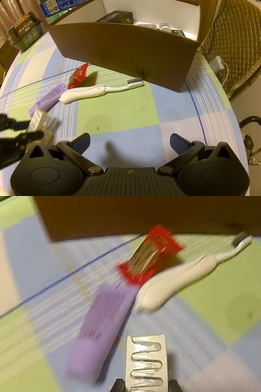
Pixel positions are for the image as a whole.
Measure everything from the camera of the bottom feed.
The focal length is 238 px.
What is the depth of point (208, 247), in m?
0.27
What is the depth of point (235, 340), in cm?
20.8
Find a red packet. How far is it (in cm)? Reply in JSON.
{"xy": [151, 253], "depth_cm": 22.6}
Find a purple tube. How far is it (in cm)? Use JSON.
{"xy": [102, 332], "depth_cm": 19.4}
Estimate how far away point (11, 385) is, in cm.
19.5
